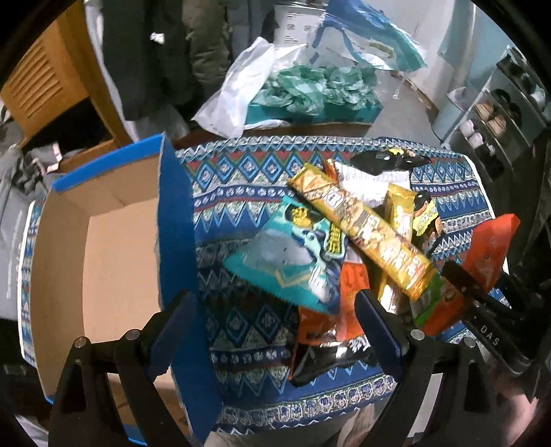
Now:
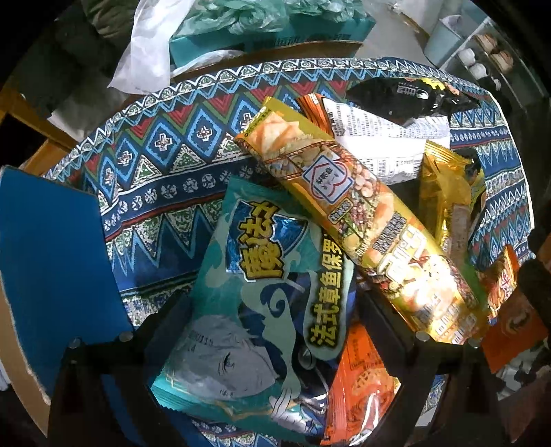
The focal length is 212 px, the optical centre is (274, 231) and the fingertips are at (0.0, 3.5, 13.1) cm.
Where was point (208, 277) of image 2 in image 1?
[275, 219]
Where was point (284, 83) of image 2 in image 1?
[317, 150]
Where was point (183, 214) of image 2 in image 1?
[256, 204]
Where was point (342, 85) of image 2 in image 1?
[349, 154]
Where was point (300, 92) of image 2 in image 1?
[324, 156]
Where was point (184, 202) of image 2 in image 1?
[257, 198]
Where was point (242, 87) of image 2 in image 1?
[294, 148]
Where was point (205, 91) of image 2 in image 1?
[274, 146]
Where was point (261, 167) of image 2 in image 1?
[301, 195]
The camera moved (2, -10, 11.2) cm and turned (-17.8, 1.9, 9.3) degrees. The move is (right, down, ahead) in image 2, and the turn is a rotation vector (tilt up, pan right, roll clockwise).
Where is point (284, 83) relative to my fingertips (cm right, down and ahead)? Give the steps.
Match in image 1: (317, 150)
Lens distortion: too large to triangulate
Depth by eye ≈ 15.1 cm
Right of the camera ≈ 0.9 cm
Down from the camera ≈ -12.9 cm
Offset = (right, down, depth) - fingertips = (0.9, -12.9, 15.1) - (0.0, 3.5, 13.1) = (0.9, -16.4, 2.0) cm
Between the fingers? no
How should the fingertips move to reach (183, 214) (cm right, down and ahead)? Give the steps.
Match in image 1: (256, 204)
Lens distortion: small
With the camera's turn undone = (256, 204) rotated by (17.8, -1.9, -9.3) degrees = (237, 136)
Shift in y = 136 - 214 = -78 px
Pixels from centre = 136 - 231 = -95 px
Depth = (focal length · move down - pixels from centre · move ahead) / shift = (212 · (-10) - (-95) · 11.2) / (-78) = (-2120 - (-1064)) / (-78) = -1056 / (-78) = 13.5 cm
Right of the camera ≈ -6.2 cm
Down from the camera ≈ -1.2 cm
Offset = (right, down, depth) - fingertips = (-6.2, -1.2, 13.5) - (0.0, 3.5, 13.1) = (-6.2, -4.7, 0.4) cm
Between the fingers? no
